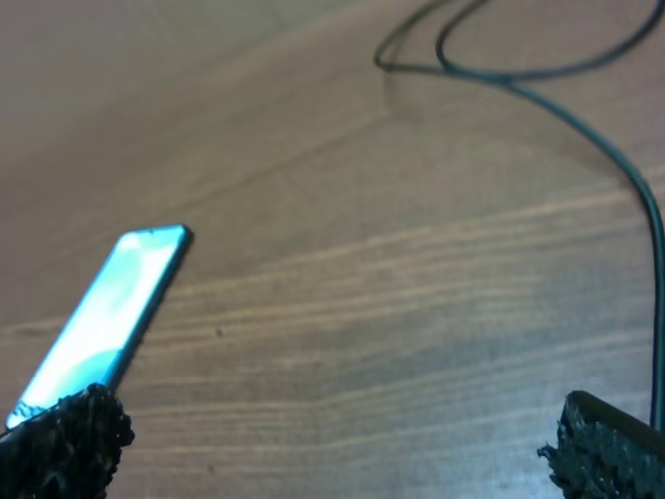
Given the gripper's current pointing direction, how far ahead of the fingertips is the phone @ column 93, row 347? ~16.5 centimetres.
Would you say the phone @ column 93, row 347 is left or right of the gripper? Left.
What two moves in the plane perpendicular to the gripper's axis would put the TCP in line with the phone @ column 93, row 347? Left: 16.4 centimetres, down: 10.9 centimetres.
